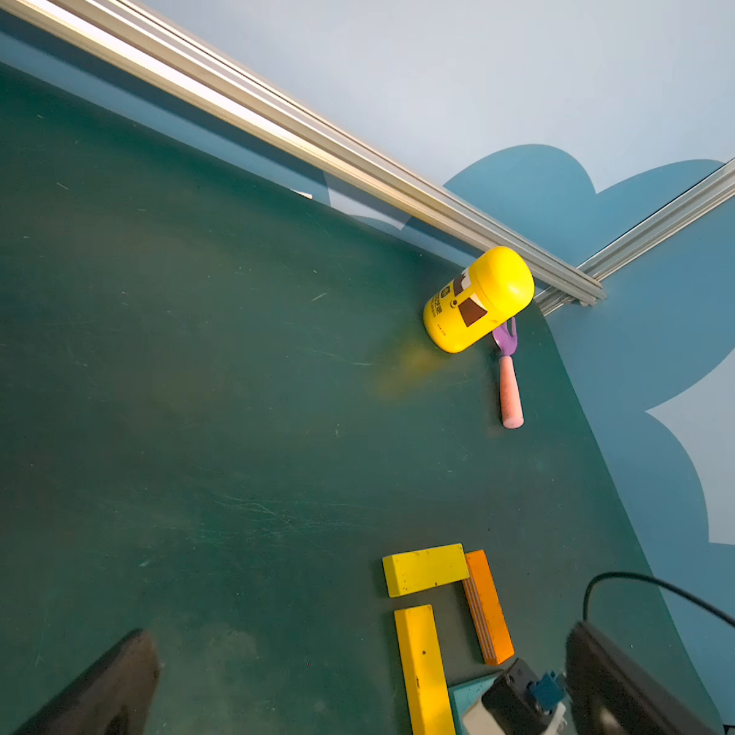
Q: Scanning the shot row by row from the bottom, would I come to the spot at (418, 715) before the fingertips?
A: yes
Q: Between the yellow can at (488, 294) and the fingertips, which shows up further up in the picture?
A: the yellow can at (488, 294)
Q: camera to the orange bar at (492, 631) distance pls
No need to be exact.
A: 35 centimeters
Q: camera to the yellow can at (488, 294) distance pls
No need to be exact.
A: 43 centimeters
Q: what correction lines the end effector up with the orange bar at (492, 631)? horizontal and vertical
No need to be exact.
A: 11 centimeters right and 24 centimeters down
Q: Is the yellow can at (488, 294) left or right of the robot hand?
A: right
